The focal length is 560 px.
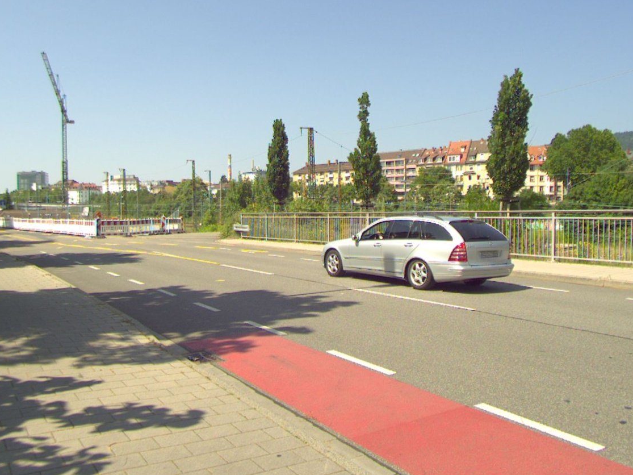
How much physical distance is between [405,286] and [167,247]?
1153cm

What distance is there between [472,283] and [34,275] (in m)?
8.65

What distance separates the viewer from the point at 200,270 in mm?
12750

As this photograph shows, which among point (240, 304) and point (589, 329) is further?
point (240, 304)

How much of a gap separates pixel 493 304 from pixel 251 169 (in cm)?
4390

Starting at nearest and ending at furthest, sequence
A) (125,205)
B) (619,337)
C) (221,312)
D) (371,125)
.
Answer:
1. (619,337)
2. (221,312)
3. (371,125)
4. (125,205)

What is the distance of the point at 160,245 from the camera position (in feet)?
66.4

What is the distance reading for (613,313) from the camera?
7.65 m

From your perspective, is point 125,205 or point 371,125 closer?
point 371,125

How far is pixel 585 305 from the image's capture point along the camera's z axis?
821cm

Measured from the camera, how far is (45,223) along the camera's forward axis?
140 ft

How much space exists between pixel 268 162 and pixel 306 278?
63.1 feet

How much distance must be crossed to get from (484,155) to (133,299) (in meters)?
13.4

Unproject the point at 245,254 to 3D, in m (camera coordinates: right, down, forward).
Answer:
(-2.14, 0.50, 16.62)

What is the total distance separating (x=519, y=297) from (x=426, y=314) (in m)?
2.03

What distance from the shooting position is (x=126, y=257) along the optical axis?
16117 millimetres

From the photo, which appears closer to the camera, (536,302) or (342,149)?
(536,302)

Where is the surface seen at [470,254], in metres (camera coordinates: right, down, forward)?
(2.63, 0.27, 9.97)

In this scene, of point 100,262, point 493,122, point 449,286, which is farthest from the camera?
point 493,122

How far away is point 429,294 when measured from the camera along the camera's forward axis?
9.22m

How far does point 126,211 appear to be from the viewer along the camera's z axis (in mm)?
34324

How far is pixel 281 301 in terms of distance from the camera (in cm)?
875

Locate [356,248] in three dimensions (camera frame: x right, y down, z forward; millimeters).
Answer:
(860, 227, 12459)
